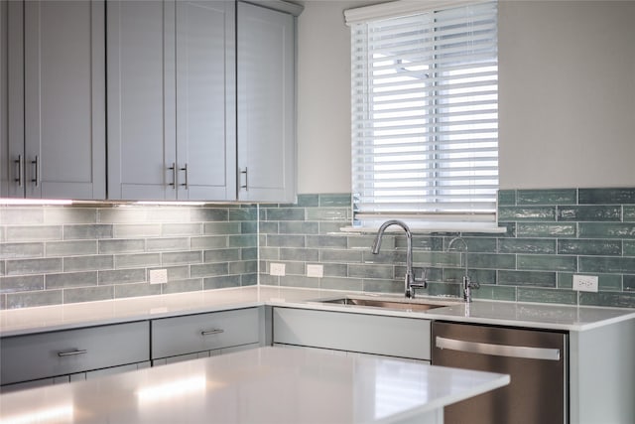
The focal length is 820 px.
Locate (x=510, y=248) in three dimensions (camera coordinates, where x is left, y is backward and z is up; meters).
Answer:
(-0.93, -3.95, -0.18)

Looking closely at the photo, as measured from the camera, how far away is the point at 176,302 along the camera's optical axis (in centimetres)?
400

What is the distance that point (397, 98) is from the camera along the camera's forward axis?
4.39m

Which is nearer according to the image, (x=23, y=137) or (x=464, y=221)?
(x=23, y=137)

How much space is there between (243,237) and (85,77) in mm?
1571

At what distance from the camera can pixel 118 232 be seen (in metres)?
4.18

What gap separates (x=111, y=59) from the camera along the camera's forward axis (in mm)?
3695

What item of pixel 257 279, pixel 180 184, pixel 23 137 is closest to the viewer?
pixel 23 137

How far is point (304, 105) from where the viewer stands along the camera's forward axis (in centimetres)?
471

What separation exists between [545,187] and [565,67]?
1.84ft

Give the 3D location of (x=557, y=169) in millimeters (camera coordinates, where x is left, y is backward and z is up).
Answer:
(-1112, -3820, 198)

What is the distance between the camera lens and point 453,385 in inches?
81.3

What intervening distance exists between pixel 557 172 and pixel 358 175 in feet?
3.74

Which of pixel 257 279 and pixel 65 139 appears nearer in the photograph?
pixel 65 139

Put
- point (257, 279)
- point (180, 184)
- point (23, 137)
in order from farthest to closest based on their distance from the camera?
point (257, 279), point (180, 184), point (23, 137)

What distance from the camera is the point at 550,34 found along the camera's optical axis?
384cm

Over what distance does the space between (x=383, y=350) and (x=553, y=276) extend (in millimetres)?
879

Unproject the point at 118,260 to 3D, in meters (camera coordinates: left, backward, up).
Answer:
(1.01, -4.18, -0.25)

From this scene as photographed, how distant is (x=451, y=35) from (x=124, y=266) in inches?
81.0

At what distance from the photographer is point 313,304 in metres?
3.90

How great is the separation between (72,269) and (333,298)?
1.31m

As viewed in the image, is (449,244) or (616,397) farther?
(449,244)

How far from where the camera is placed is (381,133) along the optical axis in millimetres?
4449
